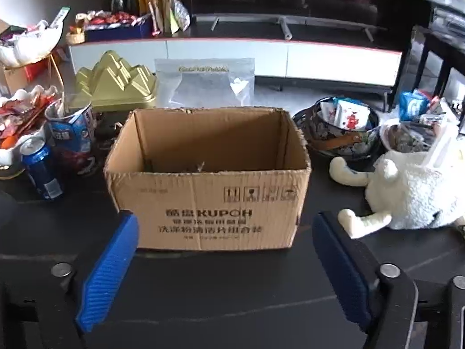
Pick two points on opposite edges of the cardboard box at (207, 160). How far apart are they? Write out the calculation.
Physical span ≈ 19.8 cm
Edge pixels: (207, 109), (207, 249)
Apparent span = 249 − 109 = 140 px
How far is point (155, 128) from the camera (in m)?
0.416
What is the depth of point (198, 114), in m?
0.405
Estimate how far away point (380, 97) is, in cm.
153.7
